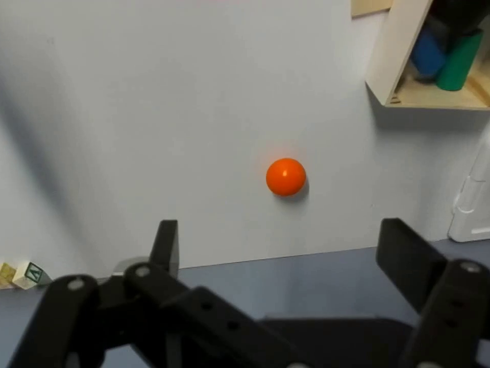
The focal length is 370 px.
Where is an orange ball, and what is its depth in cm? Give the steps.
Pixel: (287, 174)
Opposite edges: (266, 177), (305, 177)
Size in pixels = 305 - 266 = 39 px
True size ≈ 5.0 cm
Depth = focal length × true size / size in pixels = 370 × 5.0 / 39 = 47.4 cm
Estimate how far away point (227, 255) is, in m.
0.635
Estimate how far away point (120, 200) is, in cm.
55.2
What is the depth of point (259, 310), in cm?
59.3
